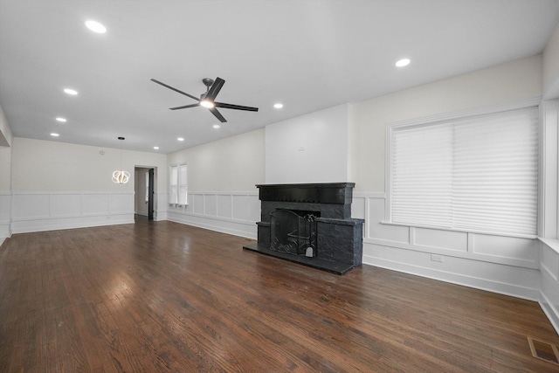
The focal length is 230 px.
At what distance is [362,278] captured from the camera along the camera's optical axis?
3.35m

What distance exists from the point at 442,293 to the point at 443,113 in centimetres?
242

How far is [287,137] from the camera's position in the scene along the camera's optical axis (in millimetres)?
5023

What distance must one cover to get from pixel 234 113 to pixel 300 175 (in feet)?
6.00

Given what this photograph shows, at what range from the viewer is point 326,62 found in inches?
111

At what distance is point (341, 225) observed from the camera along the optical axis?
12.9 feet

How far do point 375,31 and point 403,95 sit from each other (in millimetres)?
1687

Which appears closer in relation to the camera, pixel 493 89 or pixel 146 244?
pixel 493 89

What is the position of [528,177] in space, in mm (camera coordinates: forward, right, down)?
(2750, 2955, -104)

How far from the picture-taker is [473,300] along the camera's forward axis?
2668 millimetres

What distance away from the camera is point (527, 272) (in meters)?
2.72

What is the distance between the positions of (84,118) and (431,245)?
6.91 meters

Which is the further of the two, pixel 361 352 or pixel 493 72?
pixel 493 72

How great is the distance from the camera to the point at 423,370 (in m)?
1.64

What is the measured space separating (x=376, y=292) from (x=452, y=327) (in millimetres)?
836

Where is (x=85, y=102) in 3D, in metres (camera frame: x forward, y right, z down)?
(4.03, -3.37, -1.46)

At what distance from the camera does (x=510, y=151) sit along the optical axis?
2.85 metres

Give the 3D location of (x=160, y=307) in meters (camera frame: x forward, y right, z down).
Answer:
(2.50, -1.28, 1.30)

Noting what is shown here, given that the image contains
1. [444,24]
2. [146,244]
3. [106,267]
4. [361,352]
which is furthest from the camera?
[146,244]

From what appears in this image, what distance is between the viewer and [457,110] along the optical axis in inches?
125

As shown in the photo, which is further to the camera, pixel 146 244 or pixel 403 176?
pixel 146 244

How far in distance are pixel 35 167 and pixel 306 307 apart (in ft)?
29.7

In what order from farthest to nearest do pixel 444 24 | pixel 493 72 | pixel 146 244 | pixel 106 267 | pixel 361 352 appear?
pixel 146 244, pixel 106 267, pixel 493 72, pixel 444 24, pixel 361 352
